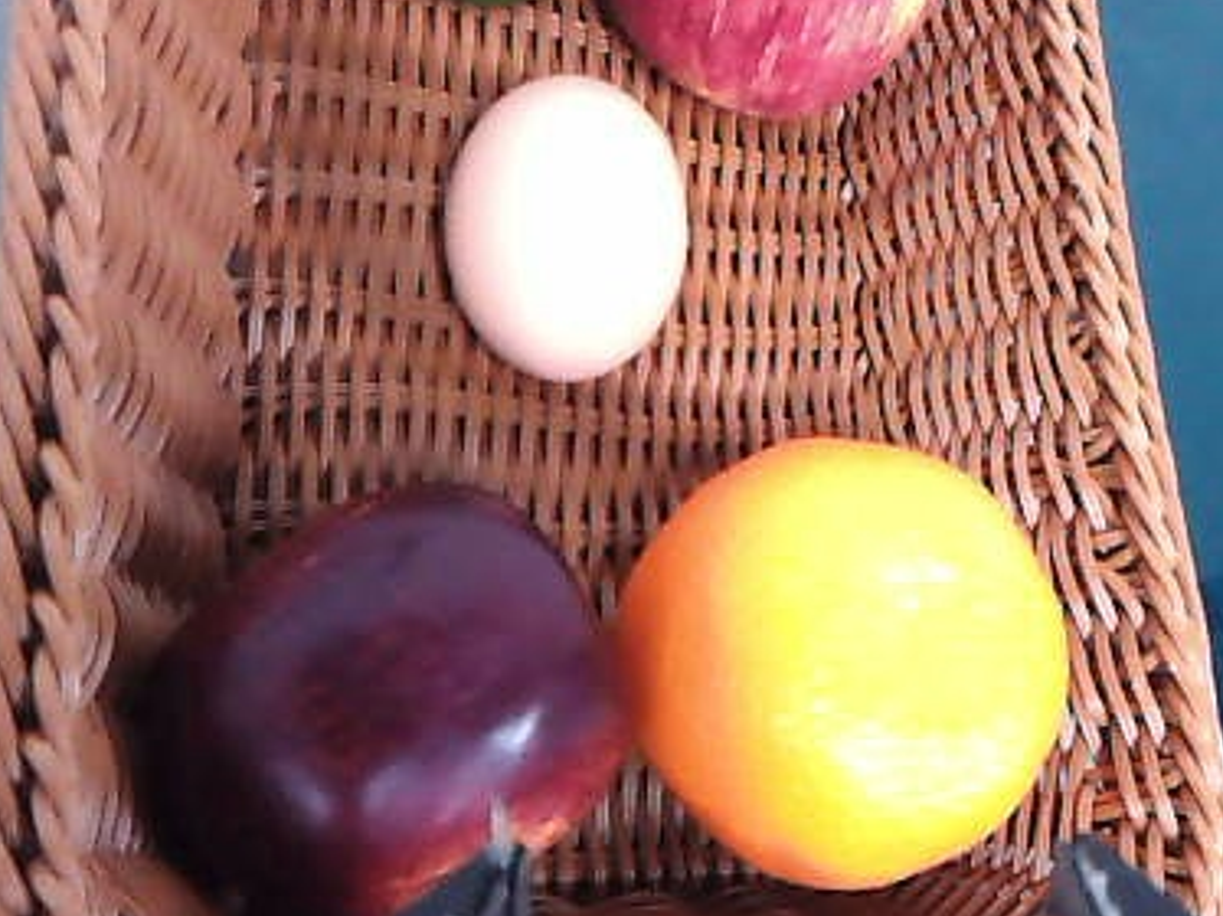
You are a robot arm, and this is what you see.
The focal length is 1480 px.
1. If objects were handed over in order from the top of the image to the bottom, which of the dark red fruit seen at column 387, row 701 or the egg seen at column 570, row 227 would be handed over last?
Options: the egg | the dark red fruit
the dark red fruit
2. Reading the image line by line, starting at the top like a page of text, which of the dark red fruit seen at column 387, row 701 or the egg seen at column 570, row 227 comes earlier?
Options: the egg | the dark red fruit
the egg
